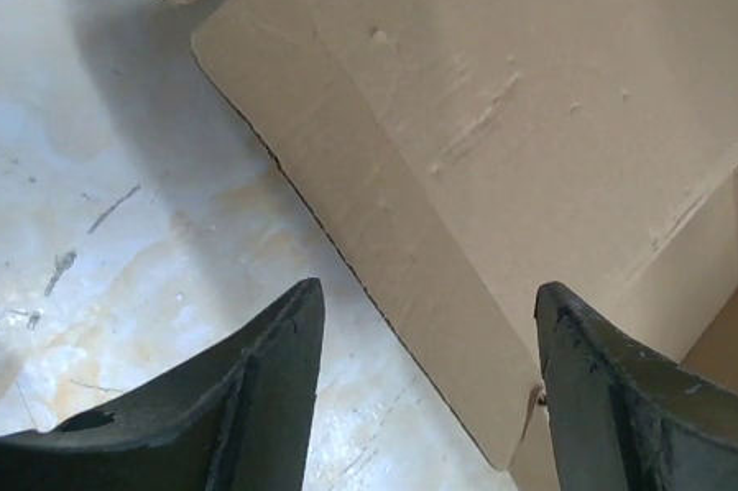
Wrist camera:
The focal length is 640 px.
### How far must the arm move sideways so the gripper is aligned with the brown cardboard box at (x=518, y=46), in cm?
right: 2.9

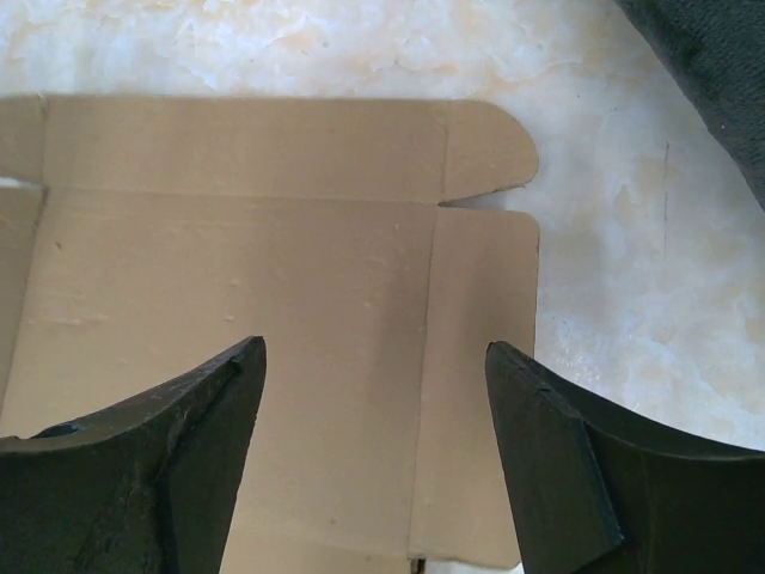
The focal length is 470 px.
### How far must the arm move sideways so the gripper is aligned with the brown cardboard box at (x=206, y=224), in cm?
left: 10.2

